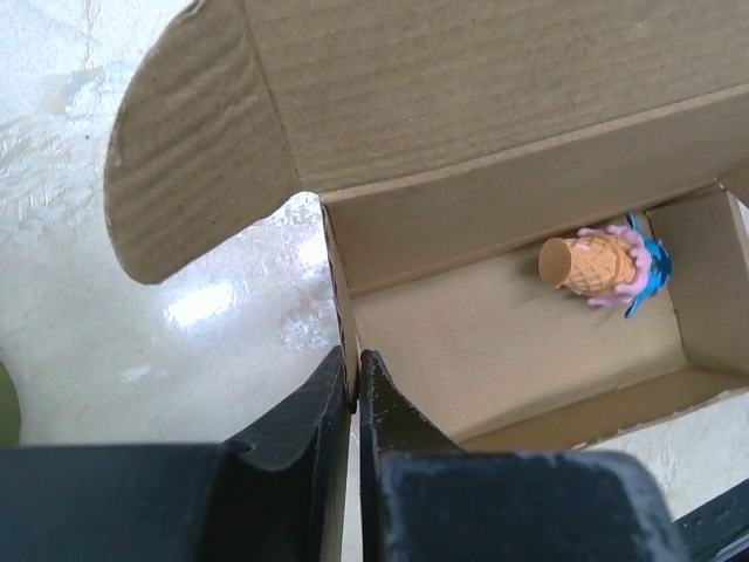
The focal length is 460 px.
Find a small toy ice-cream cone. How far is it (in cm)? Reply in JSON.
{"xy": [589, 264], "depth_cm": 20.3}
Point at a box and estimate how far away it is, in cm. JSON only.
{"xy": [459, 134], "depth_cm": 9.9}
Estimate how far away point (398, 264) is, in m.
0.182
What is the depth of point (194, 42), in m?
0.069
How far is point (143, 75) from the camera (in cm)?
7.0
